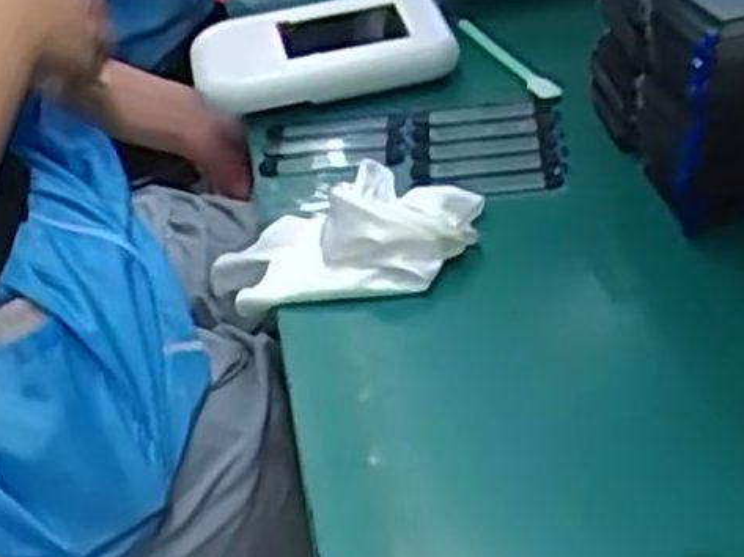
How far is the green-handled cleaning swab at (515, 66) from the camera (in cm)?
67.2
